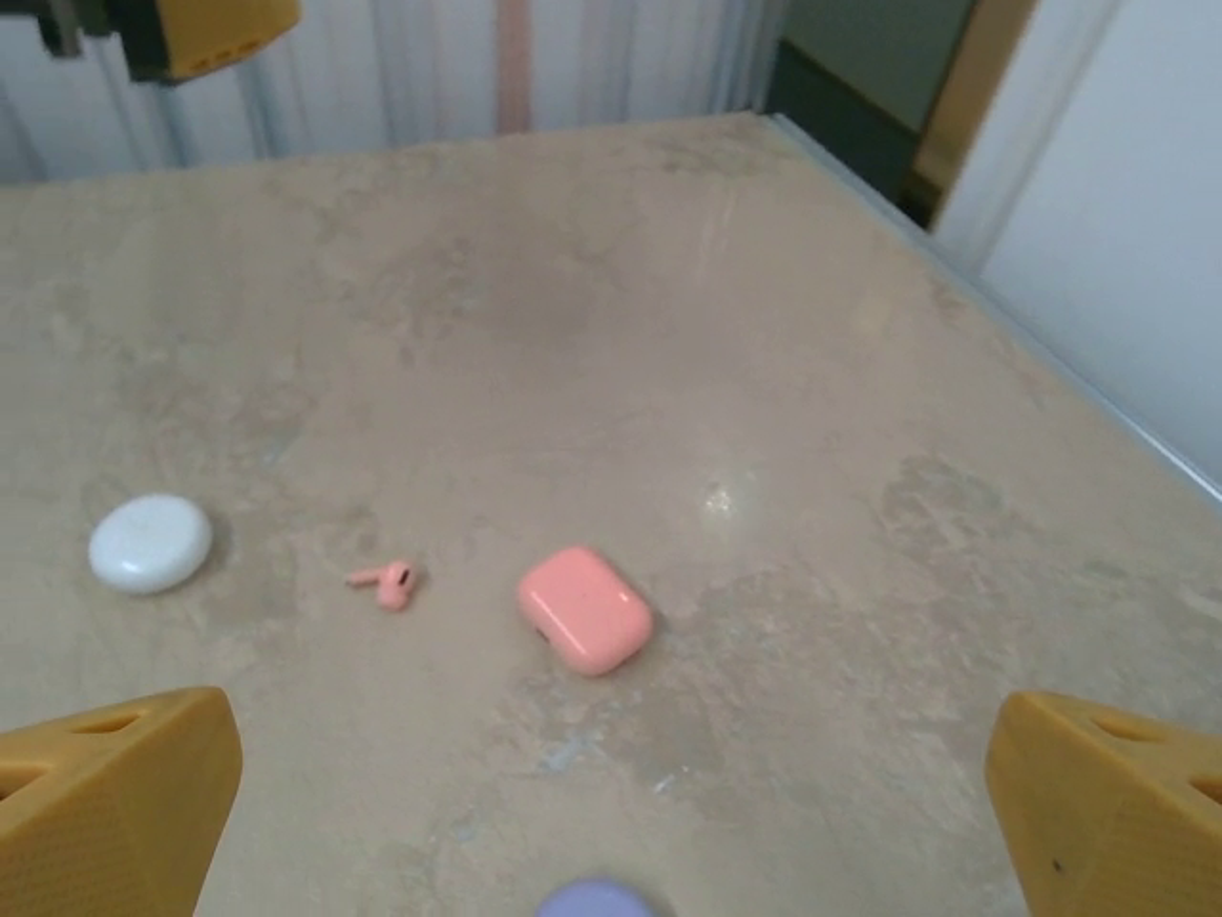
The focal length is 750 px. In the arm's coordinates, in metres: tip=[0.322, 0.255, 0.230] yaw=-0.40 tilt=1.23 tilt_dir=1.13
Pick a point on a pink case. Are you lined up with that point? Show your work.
Pink case: at (587, 608)
Spot straight below the gripper: below the picture
Gap right in the picture ≈ 0.013 m
Gap up in the picture ≈ 0.139 m
Picture right, in the arm's axes = (cos(yaw), sin(yaw)) = (cos(-0.40), sin(-0.40)) = (0.921, -0.389)
Picture up, in the arm's axes = (-sin(yaw), cos(yaw)) = (0.389, 0.921)
Move = gap right × picture right + gap up × picture up = 0.013 × (0.921, -0.389) + 0.139 × (0.389, 0.921) = (0.066, 0.123) m
New position = tip + move = (0.322, 0.255) + (0.066, 0.123) = (0.388, 0.378) m
Length of the move = √(0.066² + 0.123²) = 0.140 m
Lined up (within 0.02 m)? 0.140 ≥ 0.02, so no
